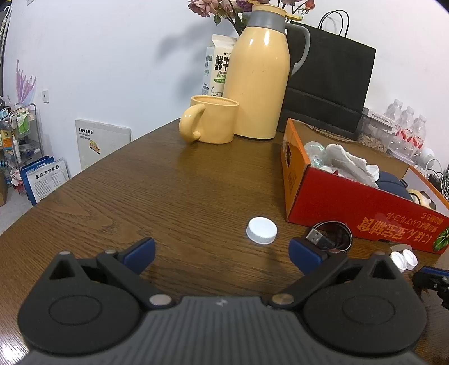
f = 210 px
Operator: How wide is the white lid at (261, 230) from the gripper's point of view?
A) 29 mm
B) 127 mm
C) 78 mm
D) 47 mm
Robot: A)
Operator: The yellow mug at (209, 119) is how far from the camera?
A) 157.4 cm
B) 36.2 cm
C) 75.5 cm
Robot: B)
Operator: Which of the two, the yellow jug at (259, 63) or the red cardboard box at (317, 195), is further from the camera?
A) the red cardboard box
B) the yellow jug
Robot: B)
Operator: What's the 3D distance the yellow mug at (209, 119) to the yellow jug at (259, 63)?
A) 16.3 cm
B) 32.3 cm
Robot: A)
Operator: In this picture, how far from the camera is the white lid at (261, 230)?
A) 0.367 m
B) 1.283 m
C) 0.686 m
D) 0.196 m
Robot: D)
